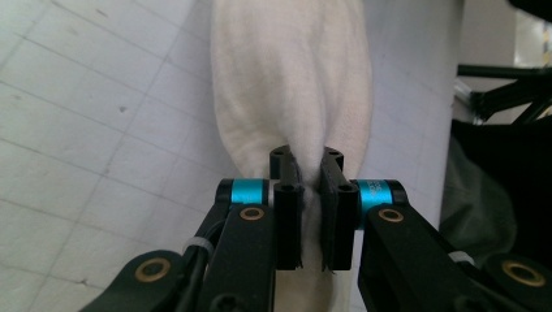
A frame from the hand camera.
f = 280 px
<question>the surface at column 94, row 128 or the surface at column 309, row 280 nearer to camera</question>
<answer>the surface at column 309, row 280</answer>
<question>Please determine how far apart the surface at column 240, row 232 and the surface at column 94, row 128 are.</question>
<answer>around 0.090 meters</answer>
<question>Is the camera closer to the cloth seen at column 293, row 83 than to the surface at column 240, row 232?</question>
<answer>no</answer>
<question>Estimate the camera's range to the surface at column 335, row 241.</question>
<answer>around 0.077 meters</answer>
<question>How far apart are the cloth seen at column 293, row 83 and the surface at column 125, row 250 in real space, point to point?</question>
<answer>around 0.093 meters</answer>
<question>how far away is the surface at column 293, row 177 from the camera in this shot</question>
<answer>around 0.081 meters</answer>
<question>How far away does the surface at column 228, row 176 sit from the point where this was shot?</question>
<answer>around 0.136 meters</answer>
